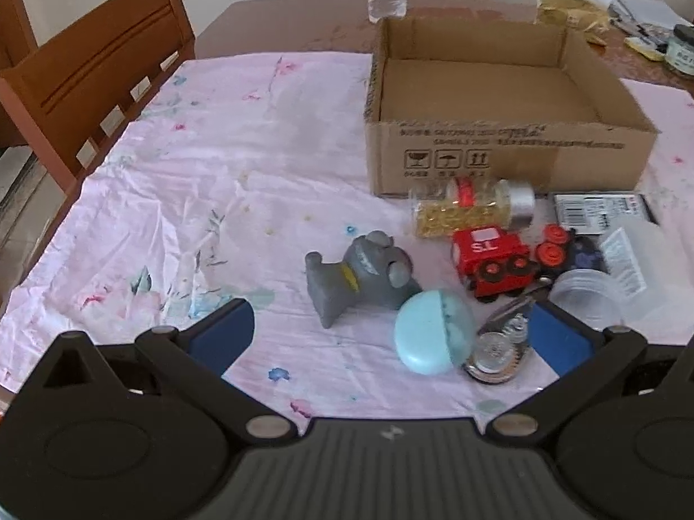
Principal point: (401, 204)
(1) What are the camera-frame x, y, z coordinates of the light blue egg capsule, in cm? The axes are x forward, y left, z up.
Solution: (24.2, -2.5, -8.1)
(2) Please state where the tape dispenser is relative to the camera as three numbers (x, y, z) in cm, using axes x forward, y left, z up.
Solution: (25.2, -7.1, -9.2)
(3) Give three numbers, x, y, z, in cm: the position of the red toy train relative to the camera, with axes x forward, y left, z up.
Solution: (28.4, -6.8, -3.9)
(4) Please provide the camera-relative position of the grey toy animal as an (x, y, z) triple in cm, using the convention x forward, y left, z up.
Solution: (26.4, 1.8, -4.7)
